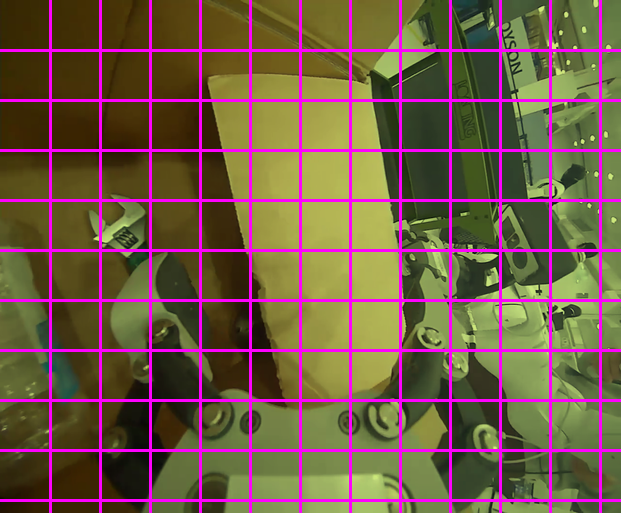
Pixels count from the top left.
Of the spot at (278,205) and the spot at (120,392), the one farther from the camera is the spot at (120,392).
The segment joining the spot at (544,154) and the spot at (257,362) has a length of 3.393 m.
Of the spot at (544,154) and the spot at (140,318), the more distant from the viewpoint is the spot at (544,154).
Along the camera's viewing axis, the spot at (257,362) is 0.247 m out.
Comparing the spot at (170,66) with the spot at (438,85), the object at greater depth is the spot at (438,85).
